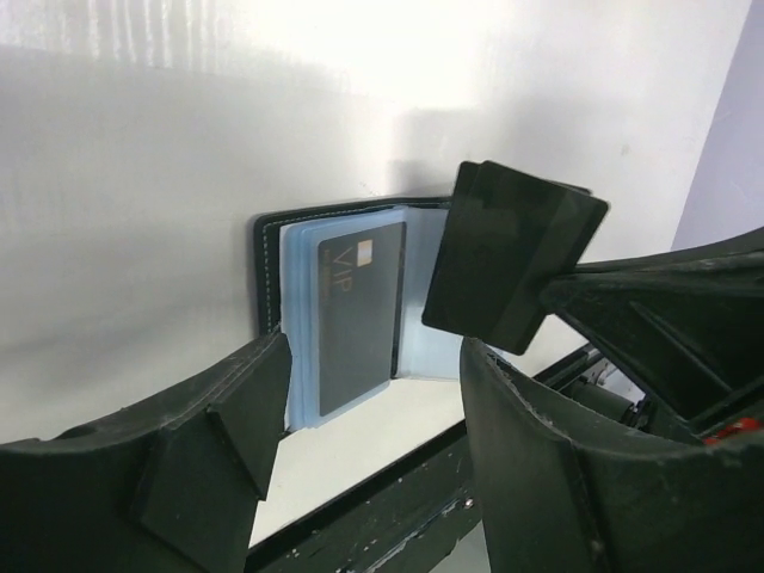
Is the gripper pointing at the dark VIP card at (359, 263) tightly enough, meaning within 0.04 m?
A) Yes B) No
A
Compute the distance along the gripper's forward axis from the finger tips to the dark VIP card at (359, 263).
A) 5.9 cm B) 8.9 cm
A
